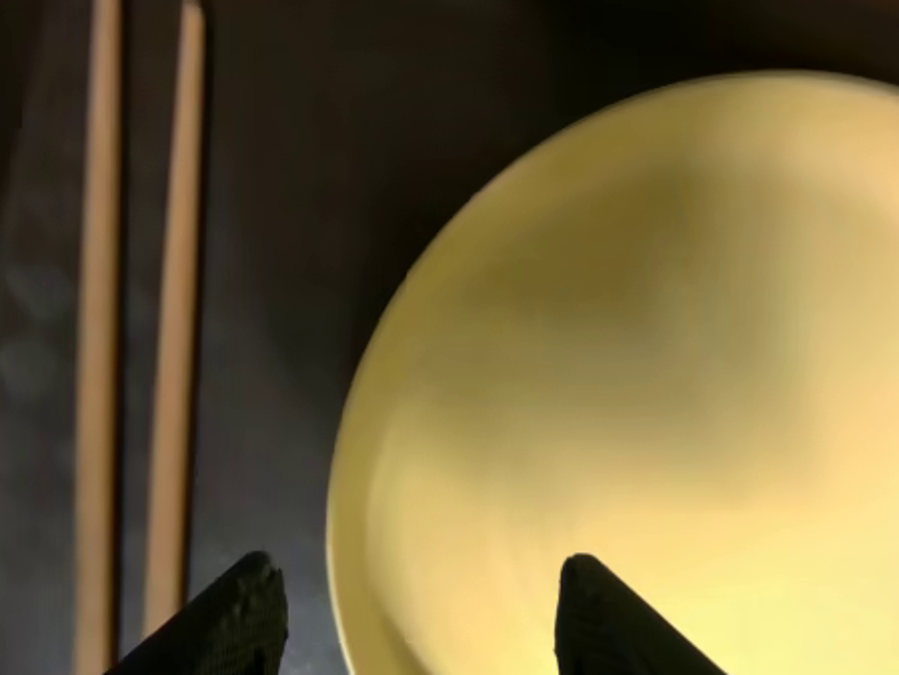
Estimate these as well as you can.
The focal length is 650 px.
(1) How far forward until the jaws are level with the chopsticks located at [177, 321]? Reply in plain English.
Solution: Ignoring sideways offset, the chopsticks located at [177, 321] is ahead of the fingertips along the approach axis by 61 millimetres.
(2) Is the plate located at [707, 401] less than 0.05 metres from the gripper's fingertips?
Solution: no
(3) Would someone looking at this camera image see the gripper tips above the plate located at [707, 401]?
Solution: No.
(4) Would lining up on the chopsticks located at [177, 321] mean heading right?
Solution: no
